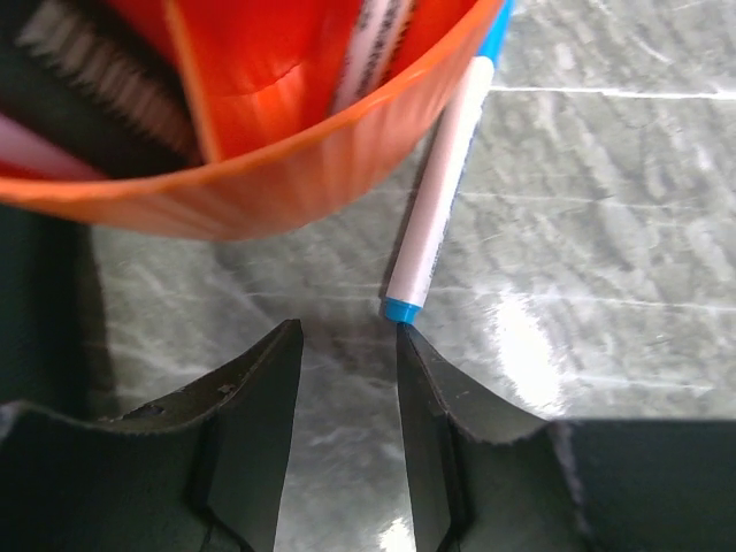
[INFO] the surface at (x=665, y=74) z distance from camera: 16cm.
[INFO] the surface at (x=614, y=311) z distance from camera: 16cm.
[INFO] depth reading for the surface at (x=137, y=316): 15cm.
[INFO] the surface at (x=129, y=535)–the surface at (x=476, y=231) distance: 14cm.
[INFO] depth at the surface at (x=476, y=231): 16cm.
[INFO] the surface at (x=248, y=419) depth estimate: 8cm.
[INFO] camera depth of the surface at (x=129, y=535): 5cm.
[INFO] camera range to the surface at (x=216, y=184): 6cm.
